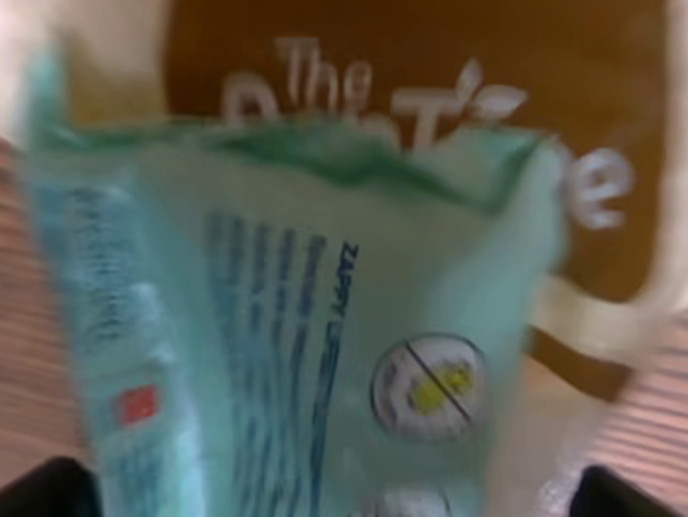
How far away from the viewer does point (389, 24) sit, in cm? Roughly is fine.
12 centimeters.

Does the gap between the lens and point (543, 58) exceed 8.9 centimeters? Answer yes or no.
Yes.

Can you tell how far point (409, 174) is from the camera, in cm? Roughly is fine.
12 centimeters.

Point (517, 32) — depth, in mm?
115 millimeters.

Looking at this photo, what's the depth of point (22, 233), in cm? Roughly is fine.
15 centimeters.

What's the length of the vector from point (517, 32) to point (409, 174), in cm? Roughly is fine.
3 centimeters.

